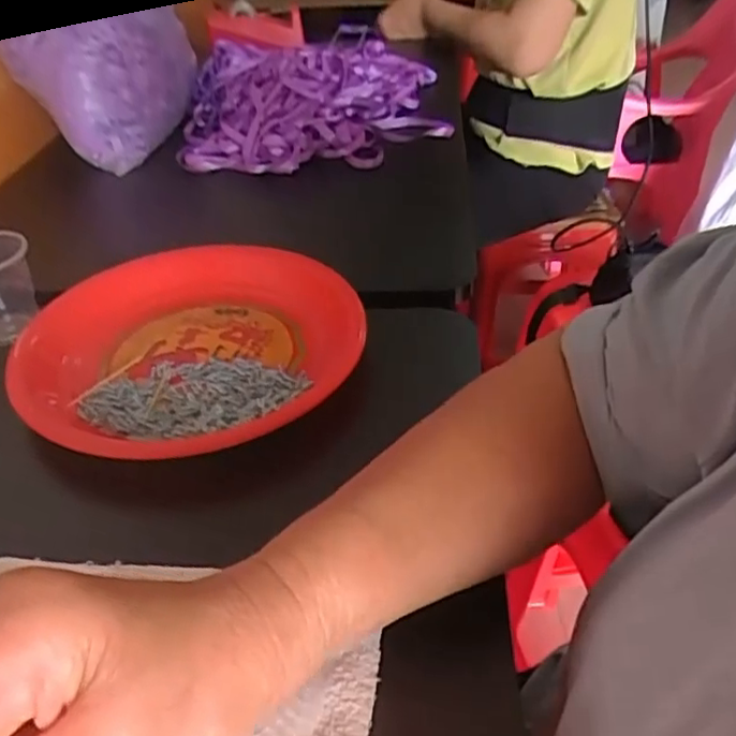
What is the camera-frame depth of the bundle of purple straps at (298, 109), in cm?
77.1
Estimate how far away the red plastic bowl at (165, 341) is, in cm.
46.5
